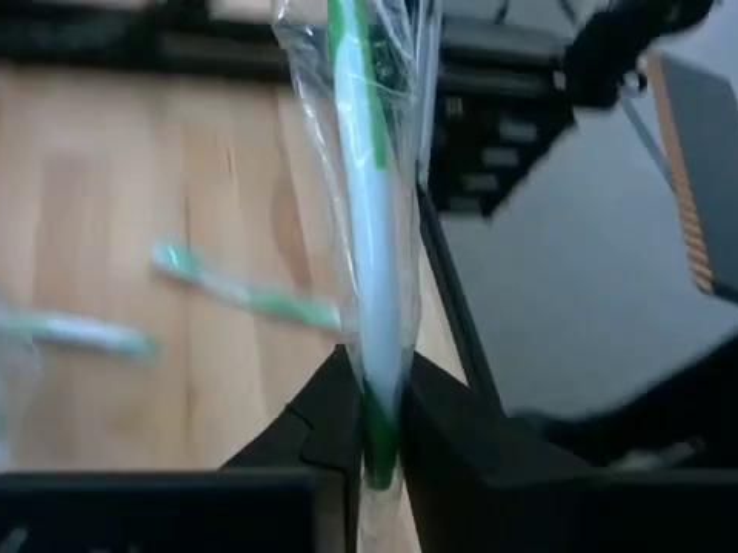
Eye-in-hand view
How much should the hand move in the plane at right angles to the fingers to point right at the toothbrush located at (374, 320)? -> 0.002 metres to the left and 0.018 metres up in the end effector's frame.
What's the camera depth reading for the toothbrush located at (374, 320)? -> Estimated at 0.090 metres.
